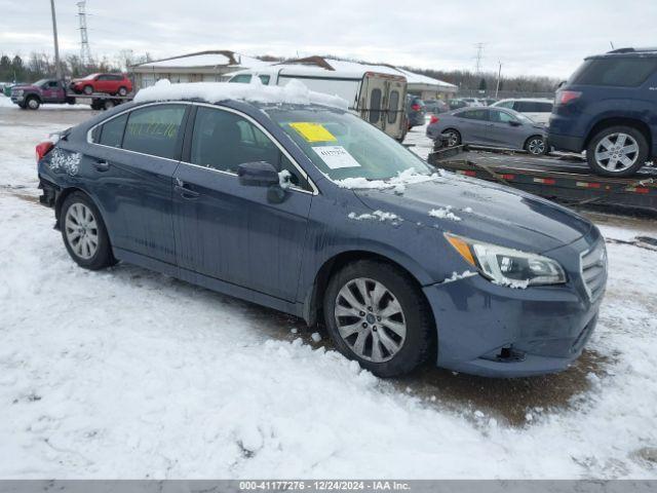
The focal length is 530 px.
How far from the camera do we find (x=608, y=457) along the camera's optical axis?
272cm

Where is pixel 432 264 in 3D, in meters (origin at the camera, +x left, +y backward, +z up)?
(-0.59, -2.97, -0.10)

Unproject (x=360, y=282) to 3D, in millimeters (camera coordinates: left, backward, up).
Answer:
(-200, -3262, -225)

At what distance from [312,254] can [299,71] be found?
47.4 ft

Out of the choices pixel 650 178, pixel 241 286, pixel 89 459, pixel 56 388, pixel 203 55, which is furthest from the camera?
pixel 203 55

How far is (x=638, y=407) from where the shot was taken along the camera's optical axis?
315 centimetres

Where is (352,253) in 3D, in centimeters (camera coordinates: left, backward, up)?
(-15, -334, -4)

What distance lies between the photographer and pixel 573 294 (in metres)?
2.94

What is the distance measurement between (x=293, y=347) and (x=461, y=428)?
1230 mm

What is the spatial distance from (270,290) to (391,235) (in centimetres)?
102

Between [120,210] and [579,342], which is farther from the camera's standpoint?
[120,210]

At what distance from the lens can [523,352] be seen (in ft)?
9.62

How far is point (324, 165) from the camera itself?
11.6ft

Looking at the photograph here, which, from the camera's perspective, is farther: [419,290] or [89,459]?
[419,290]

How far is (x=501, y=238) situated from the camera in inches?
117

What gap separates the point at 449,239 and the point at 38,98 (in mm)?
33394

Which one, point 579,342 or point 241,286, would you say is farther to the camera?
point 241,286

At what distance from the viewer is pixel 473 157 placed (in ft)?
32.9

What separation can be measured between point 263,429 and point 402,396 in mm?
884

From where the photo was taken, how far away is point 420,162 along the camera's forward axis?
4480 millimetres

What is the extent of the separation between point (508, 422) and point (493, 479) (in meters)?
0.53

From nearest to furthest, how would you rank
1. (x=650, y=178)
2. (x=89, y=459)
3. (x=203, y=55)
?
(x=89, y=459) → (x=650, y=178) → (x=203, y=55)

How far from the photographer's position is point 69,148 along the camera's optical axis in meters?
4.80
